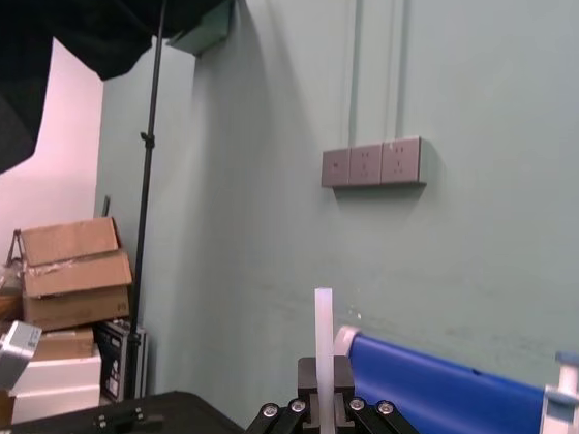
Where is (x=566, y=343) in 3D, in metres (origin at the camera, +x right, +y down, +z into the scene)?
(0.418, 0.192, 0.597)

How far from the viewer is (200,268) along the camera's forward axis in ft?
4.73

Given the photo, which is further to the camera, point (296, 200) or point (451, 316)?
point (296, 200)

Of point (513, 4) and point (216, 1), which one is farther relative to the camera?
point (216, 1)

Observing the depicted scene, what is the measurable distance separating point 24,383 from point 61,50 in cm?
179.6

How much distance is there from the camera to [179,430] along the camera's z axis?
2.347ft

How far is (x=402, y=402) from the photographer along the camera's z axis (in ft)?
1.18

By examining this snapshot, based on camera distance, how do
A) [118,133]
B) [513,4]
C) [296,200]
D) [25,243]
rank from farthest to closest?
[118,133] > [25,243] > [296,200] > [513,4]

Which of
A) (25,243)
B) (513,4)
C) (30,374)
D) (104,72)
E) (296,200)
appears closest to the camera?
(513,4)

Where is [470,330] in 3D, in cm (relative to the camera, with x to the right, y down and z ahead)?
(32.1, 20.1, 70.6)

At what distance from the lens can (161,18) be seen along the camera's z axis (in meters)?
1.16

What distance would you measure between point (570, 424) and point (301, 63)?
39.77 inches

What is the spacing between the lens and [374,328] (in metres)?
0.86

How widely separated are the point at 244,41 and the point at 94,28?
43.2 centimetres

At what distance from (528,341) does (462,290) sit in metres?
0.13

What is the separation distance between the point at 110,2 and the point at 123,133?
116.3cm

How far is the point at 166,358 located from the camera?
1.60 m

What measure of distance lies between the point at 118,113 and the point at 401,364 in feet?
7.34

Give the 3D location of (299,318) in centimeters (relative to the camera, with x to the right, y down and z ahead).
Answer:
(2.5, 26.2, 104.2)

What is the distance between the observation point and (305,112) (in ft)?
3.51

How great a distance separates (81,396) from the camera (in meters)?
1.57

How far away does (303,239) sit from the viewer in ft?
3.44

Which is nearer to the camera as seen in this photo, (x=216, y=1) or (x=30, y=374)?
(x=216, y=1)
